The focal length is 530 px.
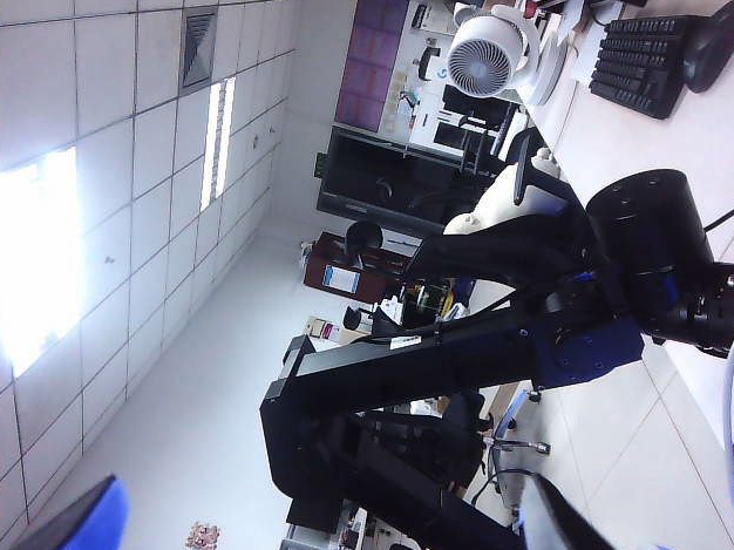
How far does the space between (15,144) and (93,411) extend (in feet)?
6.890

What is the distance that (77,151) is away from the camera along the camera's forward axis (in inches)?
112.33

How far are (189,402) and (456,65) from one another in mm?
3598

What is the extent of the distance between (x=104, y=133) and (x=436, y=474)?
2.617m

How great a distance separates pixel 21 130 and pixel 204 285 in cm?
279.3

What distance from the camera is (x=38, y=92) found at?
246.1 centimetres

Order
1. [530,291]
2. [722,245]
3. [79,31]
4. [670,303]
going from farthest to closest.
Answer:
[79,31] > [722,245] > [530,291] > [670,303]

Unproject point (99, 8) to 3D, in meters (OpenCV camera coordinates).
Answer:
(-1.341, -1.334, 2.687)

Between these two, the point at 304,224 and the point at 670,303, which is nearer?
the point at 670,303

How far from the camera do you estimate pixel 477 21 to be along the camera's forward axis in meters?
1.496

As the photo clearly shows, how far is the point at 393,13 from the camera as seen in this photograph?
17.567 feet

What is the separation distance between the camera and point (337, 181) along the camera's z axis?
6.119 metres

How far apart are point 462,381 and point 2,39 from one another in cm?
257.2

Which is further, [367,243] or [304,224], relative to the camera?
[304,224]

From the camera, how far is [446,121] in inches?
208.34

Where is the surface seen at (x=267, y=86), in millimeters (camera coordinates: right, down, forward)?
(-982, -1874, 5306)

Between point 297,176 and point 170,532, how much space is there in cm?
394.2

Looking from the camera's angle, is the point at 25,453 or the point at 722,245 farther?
the point at 25,453

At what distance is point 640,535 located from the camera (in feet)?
5.581

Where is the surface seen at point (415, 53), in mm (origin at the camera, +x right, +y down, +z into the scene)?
(495, -2253, 5416)

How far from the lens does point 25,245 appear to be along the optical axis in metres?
2.672

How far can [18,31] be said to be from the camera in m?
2.250

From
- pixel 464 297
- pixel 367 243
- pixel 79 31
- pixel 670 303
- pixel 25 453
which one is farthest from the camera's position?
pixel 464 297
